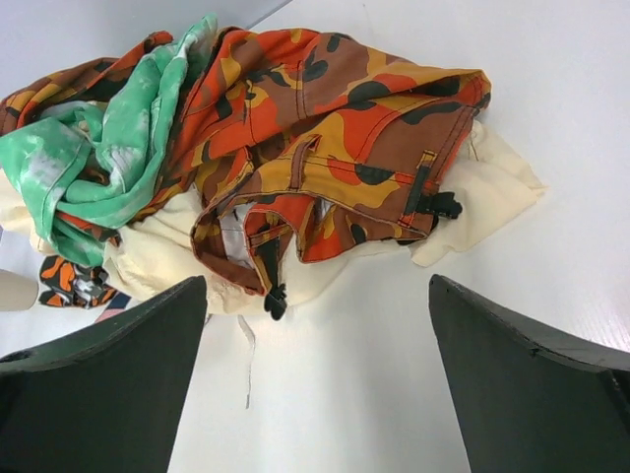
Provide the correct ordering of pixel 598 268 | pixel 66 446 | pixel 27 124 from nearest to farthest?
pixel 66 446 → pixel 598 268 → pixel 27 124

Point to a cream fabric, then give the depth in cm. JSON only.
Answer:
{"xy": [482, 197], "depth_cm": 32.3}

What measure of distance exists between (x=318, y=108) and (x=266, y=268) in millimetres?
148

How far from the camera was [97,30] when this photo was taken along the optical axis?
589 mm

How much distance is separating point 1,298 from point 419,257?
27.31 inches

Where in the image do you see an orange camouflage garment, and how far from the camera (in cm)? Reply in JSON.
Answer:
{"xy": [335, 129], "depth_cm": 32.7}

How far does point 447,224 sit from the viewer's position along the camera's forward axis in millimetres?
332

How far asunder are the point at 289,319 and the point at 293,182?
15.2 centimetres

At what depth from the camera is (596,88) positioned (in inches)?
12.10

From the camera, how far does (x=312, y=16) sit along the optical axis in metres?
0.511

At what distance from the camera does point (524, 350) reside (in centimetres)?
8.0

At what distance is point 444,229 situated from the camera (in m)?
0.332

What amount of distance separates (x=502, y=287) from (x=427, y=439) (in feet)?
0.436

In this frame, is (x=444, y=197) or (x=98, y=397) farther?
(x=444, y=197)

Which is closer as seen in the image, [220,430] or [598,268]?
[598,268]

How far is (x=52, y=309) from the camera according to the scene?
2.104 feet

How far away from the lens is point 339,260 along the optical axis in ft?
1.201

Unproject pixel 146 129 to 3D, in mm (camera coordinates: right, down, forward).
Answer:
(-167, -105, 368)

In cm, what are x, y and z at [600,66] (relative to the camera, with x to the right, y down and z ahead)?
(22.9, -14.1, 31.0)
